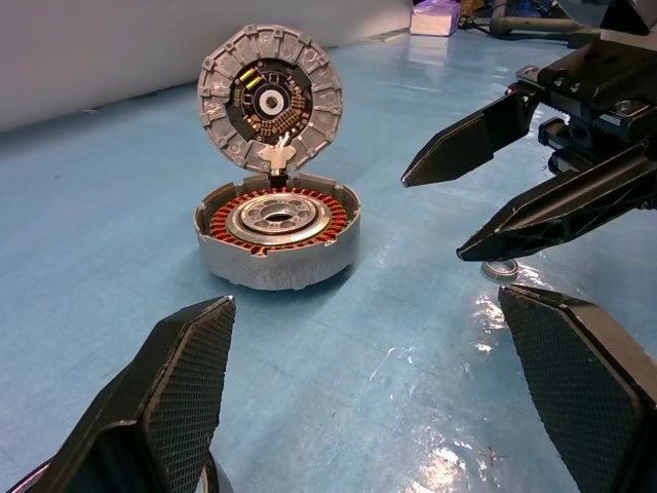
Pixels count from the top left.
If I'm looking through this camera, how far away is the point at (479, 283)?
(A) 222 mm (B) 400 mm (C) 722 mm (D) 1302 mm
A
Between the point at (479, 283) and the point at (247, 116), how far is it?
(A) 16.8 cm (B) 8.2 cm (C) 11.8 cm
A
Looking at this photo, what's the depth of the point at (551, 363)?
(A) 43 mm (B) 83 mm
B
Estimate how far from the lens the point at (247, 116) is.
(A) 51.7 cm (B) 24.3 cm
B
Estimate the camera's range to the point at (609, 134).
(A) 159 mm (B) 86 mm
A
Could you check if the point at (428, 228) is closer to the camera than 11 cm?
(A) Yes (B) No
B
